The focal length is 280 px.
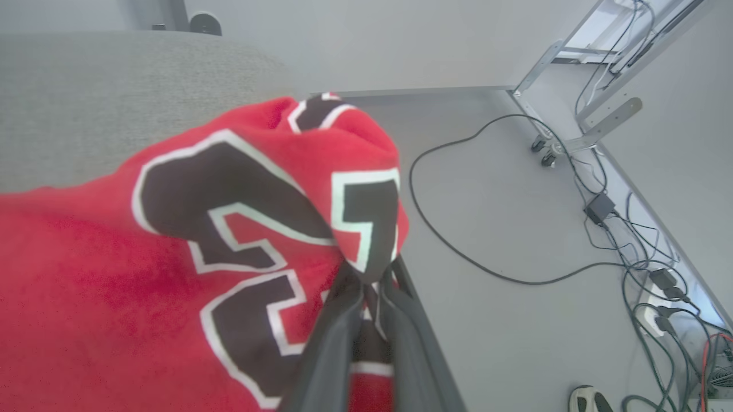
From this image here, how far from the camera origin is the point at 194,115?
21.8cm

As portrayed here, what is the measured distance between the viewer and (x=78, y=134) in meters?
0.190

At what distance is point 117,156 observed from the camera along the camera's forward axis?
0.190 meters

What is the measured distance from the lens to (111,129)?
19.8 centimetres

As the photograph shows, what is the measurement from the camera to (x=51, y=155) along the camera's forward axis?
0.177 m

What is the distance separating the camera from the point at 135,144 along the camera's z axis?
0.198 metres

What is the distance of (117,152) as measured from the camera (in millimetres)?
191
